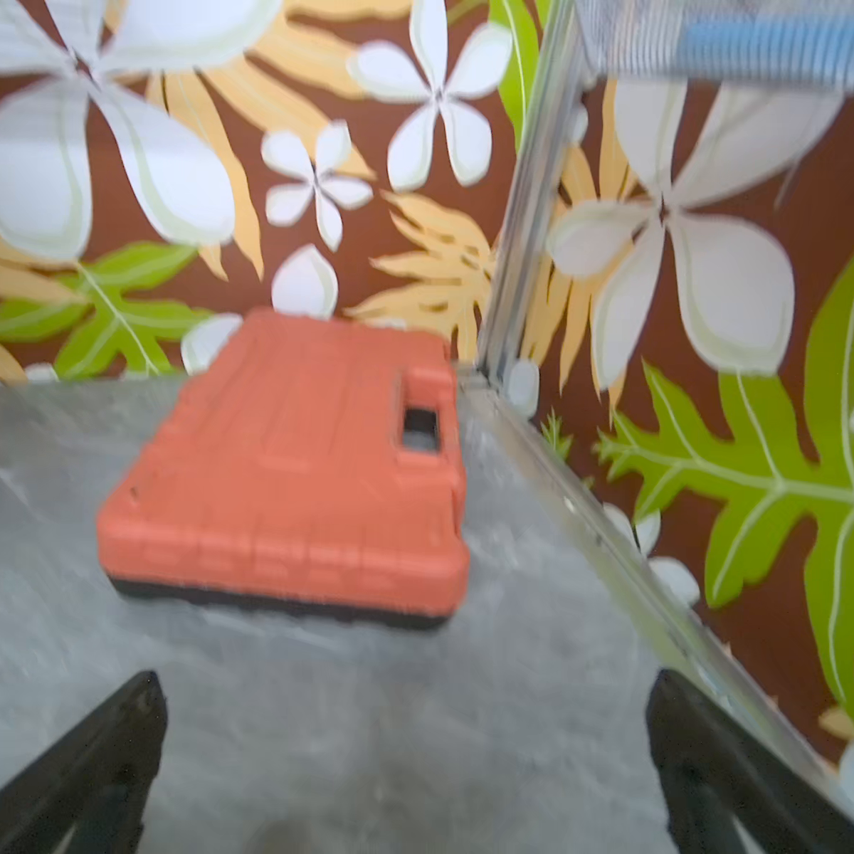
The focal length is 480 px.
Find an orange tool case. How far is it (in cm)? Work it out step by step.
Position in the image: (290, 493)
Edge pixels: (147, 445), (465, 482)
Size in the image = sqrt((465 - 147)^2 + (482 - 445)^2) = 320 px
Actual size: about 18.3 cm
Depth = focal length * actual size / size in the image = 480 * 18.3 / 320 = 27.4 cm
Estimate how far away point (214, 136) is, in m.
0.386
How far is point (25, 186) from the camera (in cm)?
36.6
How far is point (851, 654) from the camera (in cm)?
26.2
